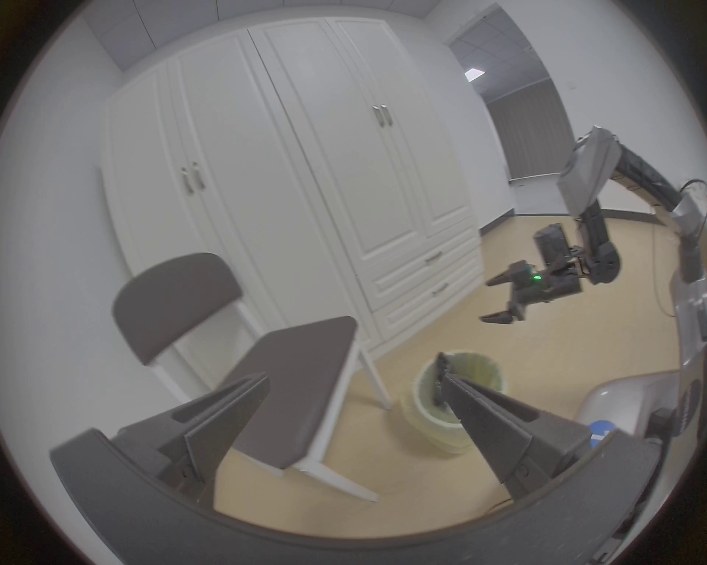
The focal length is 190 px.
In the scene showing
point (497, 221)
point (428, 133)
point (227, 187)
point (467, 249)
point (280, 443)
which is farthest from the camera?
point (497, 221)

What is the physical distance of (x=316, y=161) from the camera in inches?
24.87

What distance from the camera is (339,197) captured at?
2.264 feet

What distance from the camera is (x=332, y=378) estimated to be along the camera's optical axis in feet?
1.098

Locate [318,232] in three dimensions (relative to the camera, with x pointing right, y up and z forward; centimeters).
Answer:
(-12.7, 19.0, 69.2)

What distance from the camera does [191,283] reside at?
44.9cm

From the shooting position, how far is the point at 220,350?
0.638 metres

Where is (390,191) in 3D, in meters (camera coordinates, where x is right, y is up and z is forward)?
(0.161, 0.390, 0.757)

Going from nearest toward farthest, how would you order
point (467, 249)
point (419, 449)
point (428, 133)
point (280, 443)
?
1. point (280, 443)
2. point (419, 449)
3. point (428, 133)
4. point (467, 249)

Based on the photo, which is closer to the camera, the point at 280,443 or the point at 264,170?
the point at 280,443

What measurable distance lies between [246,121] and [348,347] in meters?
0.831

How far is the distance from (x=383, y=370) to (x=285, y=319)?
0.499 meters

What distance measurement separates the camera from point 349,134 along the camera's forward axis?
2.114 feet

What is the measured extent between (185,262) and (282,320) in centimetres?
40.1

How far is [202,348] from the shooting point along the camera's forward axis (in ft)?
2.000

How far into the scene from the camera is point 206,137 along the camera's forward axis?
470 mm

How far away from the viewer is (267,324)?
0.691 m

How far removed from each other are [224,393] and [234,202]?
0.697m

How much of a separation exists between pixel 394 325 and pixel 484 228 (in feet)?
5.536

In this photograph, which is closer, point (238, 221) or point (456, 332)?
point (238, 221)

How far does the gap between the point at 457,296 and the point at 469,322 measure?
0.204m

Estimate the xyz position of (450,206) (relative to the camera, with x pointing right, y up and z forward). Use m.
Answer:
(0.504, 0.400, 0.881)
